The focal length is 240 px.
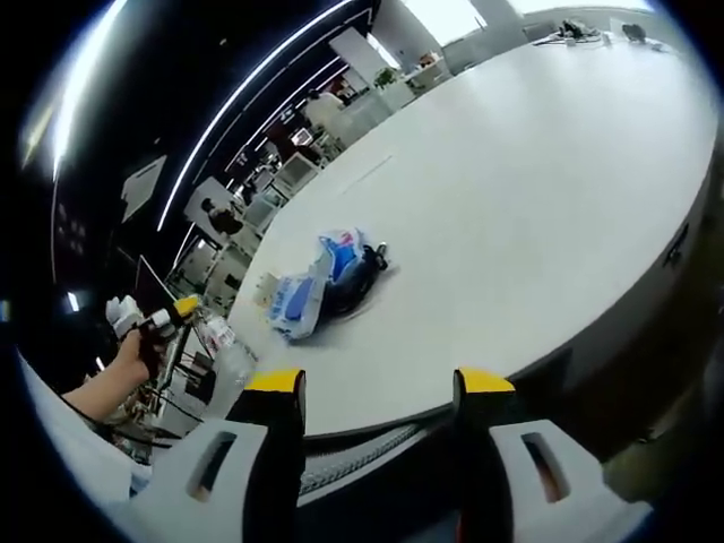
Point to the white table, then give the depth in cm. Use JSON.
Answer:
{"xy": [543, 192], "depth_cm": 20.1}

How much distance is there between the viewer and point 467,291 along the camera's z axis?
20.6cm

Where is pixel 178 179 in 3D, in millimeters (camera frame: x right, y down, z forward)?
(-3996, -1774, 3426)

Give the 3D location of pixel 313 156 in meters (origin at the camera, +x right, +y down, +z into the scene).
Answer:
(-0.734, -1.358, 2.686)

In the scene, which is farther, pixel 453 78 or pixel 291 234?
pixel 453 78

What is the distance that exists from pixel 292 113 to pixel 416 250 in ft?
12.185

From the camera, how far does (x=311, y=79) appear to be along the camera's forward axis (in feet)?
14.835

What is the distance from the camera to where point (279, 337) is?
0.385 m

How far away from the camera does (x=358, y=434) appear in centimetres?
18.8

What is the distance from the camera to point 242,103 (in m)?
3.894

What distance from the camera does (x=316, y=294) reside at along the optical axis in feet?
0.919

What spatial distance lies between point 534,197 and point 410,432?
25.8 cm

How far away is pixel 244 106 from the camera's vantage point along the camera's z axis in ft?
13.355

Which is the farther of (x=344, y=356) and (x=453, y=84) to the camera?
(x=453, y=84)

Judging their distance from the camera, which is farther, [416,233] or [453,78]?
[453,78]

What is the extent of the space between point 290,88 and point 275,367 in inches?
257.46

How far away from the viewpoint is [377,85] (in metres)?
2.976

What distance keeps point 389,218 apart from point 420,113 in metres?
0.578
